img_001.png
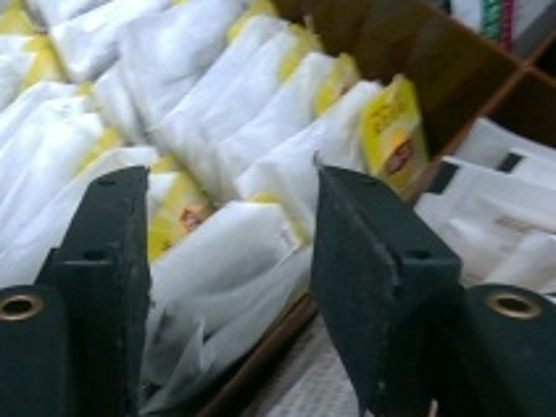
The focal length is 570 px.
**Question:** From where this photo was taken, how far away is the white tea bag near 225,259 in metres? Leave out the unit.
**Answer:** 0.128

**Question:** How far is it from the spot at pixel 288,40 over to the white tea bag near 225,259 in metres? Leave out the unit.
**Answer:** 0.070

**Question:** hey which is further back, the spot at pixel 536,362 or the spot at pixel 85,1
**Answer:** spot at pixel 85,1

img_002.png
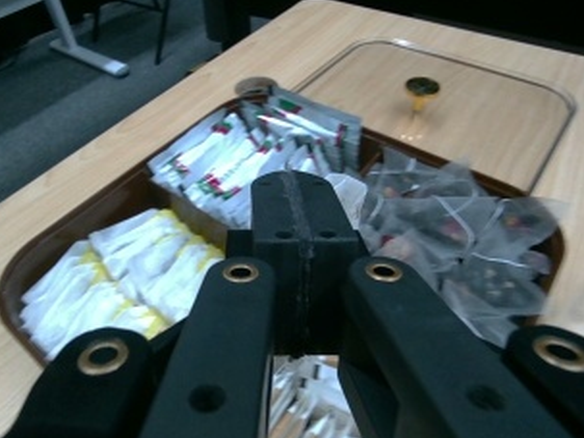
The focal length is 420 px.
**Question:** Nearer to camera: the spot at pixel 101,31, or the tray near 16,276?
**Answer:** tray near 16,276

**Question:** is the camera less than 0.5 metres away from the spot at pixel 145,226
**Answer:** Yes

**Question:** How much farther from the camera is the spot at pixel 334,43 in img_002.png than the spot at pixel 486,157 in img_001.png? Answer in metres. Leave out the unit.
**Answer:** 0.406

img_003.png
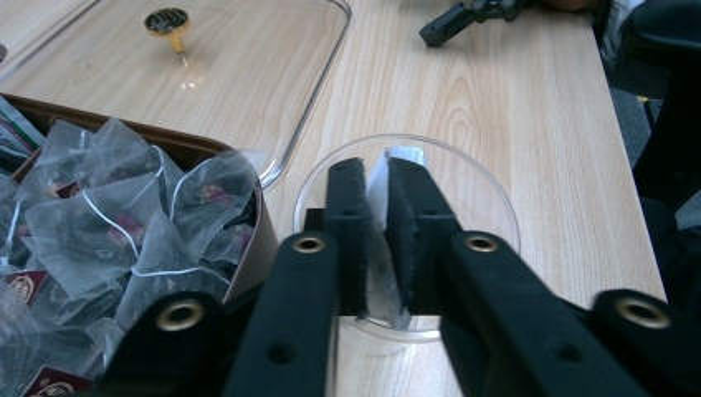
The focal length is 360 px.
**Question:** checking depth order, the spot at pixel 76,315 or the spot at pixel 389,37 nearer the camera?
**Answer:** spot at pixel 76,315

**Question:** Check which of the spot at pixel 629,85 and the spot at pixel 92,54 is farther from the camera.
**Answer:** spot at pixel 629,85

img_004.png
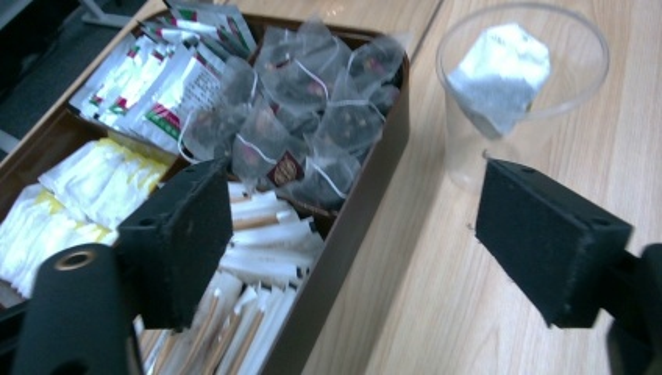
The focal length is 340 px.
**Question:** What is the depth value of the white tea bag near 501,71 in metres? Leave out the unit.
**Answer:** 0.165

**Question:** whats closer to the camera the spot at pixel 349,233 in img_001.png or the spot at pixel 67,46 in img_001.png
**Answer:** spot at pixel 349,233 in img_001.png

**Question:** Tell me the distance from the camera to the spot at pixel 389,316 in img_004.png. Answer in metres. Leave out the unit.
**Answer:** 0.201

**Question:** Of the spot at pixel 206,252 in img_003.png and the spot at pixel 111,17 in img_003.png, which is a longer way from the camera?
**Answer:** spot at pixel 111,17 in img_003.png

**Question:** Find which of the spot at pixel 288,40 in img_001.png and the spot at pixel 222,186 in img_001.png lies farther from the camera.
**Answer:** spot at pixel 288,40 in img_001.png

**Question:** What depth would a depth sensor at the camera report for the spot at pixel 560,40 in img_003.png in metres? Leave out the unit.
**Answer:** 0.328

